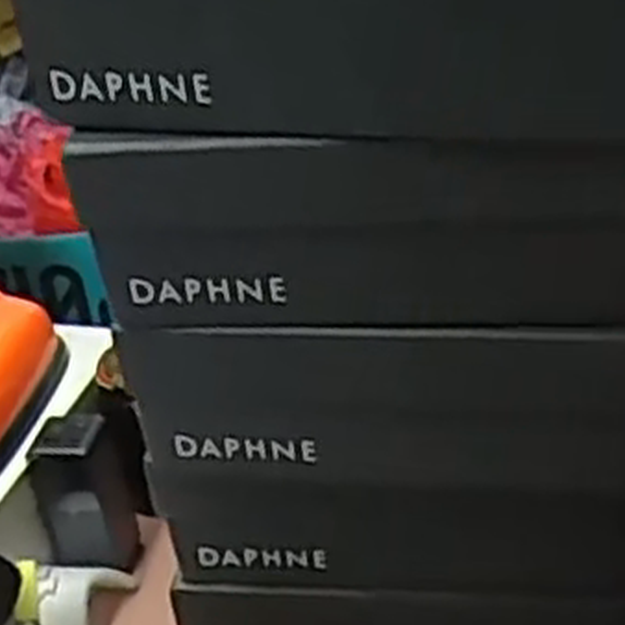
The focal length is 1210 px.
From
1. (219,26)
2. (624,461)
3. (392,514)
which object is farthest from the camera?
(392,514)

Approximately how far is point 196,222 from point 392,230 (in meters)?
0.085

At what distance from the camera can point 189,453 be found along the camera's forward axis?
2.005 ft

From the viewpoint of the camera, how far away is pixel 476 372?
21.32 inches

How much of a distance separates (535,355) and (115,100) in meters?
0.211

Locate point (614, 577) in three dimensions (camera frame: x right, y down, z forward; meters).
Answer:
(0.158, 0.139, 0.628)

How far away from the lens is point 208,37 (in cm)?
47.9

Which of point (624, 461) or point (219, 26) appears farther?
point (624, 461)

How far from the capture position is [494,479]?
1.892 ft

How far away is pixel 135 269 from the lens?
1.794ft

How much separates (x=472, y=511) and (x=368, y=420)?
8.1 cm

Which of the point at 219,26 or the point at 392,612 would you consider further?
the point at 392,612

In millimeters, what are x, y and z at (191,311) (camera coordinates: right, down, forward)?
(-55, 0, 557)

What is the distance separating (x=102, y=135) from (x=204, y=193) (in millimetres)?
49

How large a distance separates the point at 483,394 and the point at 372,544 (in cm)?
13.5

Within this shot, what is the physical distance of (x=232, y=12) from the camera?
47.5cm

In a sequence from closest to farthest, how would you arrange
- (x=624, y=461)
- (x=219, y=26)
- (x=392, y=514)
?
(x=219, y=26) < (x=624, y=461) < (x=392, y=514)

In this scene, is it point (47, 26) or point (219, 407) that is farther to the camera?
point (219, 407)

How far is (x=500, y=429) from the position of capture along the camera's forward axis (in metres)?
0.558

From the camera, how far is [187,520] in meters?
0.655

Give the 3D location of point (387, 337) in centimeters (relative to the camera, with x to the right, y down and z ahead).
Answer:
(3.4, 1.1, 54.6)

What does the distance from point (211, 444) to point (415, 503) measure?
106 mm

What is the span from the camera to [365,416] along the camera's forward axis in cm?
56.5
